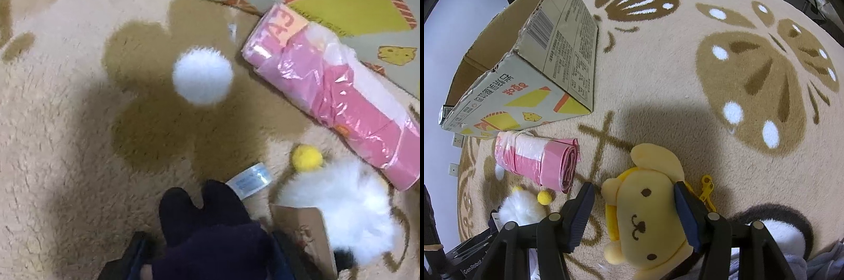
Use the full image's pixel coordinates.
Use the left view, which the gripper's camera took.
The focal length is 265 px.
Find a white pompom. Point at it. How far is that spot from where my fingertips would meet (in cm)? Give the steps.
Where the fingertips would meet: pixel (208, 238), depth ≈ 13.1 cm
White pompom: pixel (203, 74), depth ≈ 13.4 cm
Ahead = object depth - fingertip depth = 13.4 - 13.1 = 0.3 cm
Right of the fingertips ≈ -0.3 cm
Down from the fingertips ≈ -8.5 cm
Straight-line distance = √(ahead² + right² + down²) = √(0.3² + (-0.3)² + (-8.5)²) = 8.5 cm
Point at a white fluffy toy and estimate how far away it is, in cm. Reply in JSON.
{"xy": [346, 207], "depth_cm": 10.1}
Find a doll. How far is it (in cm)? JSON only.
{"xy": [213, 276], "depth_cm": 8.8}
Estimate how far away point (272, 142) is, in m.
0.14
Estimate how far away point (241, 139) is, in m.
0.13
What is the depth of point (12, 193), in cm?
11.1
